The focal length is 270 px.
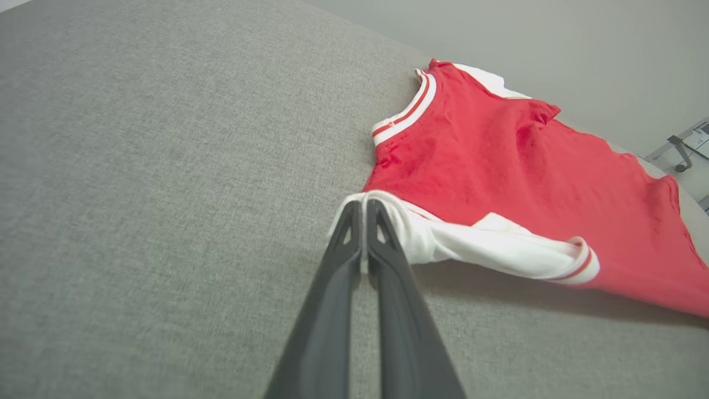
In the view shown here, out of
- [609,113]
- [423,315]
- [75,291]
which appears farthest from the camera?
[609,113]

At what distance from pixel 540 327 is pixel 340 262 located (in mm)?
182

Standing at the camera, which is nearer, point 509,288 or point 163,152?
point 163,152

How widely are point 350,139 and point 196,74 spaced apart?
127mm

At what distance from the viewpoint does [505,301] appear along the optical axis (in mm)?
180

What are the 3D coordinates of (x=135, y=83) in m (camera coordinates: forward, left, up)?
(0.182, 0.150, 0.073)

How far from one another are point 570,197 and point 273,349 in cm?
29.0

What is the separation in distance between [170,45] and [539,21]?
2.213 ft

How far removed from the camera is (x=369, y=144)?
0.22 m

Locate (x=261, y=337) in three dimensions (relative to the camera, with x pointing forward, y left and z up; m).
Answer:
(0.130, 0.045, -0.071)

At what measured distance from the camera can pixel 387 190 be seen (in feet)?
0.62

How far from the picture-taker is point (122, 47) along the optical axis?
0.655 feet

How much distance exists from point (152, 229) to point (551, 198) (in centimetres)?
30.7

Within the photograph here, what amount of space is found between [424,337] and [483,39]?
0.70m

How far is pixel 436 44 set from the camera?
0.61 meters

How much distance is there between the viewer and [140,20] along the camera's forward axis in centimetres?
22.8

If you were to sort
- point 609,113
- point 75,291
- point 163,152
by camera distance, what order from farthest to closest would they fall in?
1. point 609,113
2. point 163,152
3. point 75,291

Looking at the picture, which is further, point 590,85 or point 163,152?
point 590,85

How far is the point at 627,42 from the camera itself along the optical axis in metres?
0.55

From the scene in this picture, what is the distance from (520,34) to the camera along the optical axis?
574mm

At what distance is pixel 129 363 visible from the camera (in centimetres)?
10.9

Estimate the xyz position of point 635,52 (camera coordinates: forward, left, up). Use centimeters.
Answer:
(55.9, -61.7, 30.2)

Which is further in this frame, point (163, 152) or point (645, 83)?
point (645, 83)
